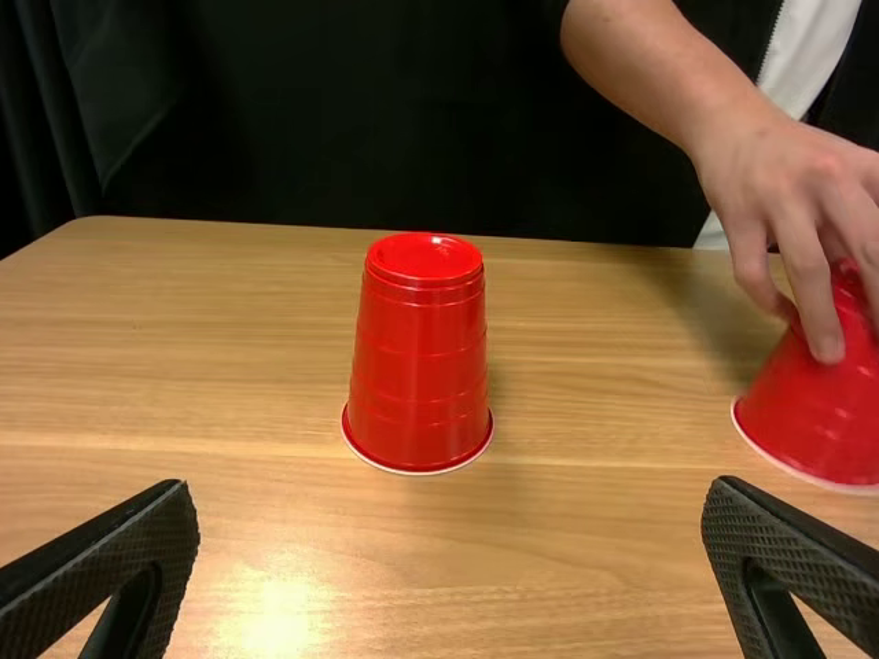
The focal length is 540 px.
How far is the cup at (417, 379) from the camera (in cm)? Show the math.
Real span: about 13.2 cm
Edges: (417, 234), (417, 472)
Apparent span = 472 - 234 = 238 px
Depth = focal length * real span / apparent span = 540 * 13.2 / 238 = 29.9 cm
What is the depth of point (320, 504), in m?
0.28
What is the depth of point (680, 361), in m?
0.41
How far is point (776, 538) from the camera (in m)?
0.07
